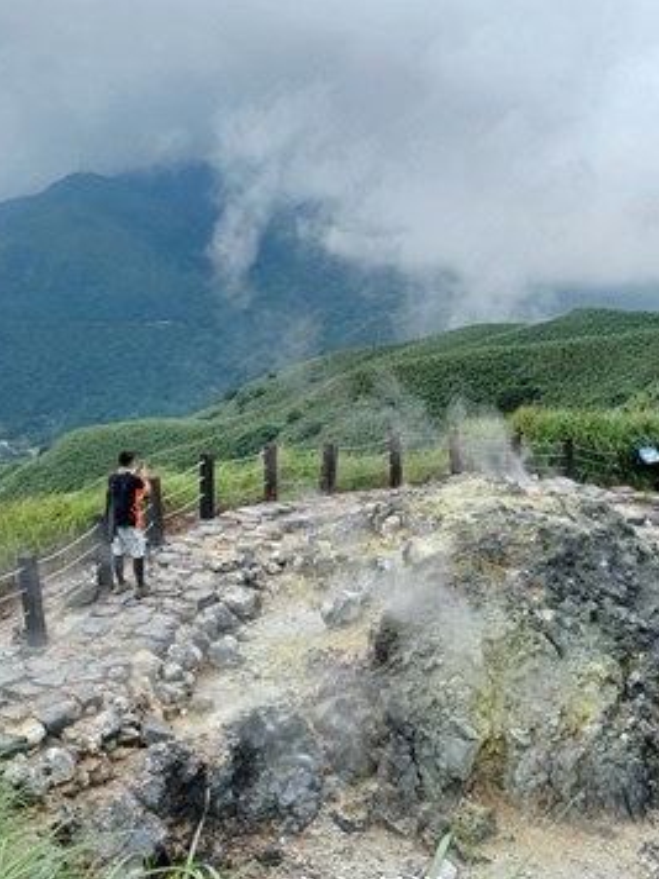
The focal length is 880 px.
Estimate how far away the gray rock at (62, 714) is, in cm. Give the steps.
Edges: (42, 725), (80, 702)
Physical size ≈ 29.7 cm
Size in the image = sqrt((80 - 42)^2 + (725 - 702)^2) = 44 px
Depth = focal length * physical size / size in the image = 880 * 29.7 / 44 = 594.0 cm
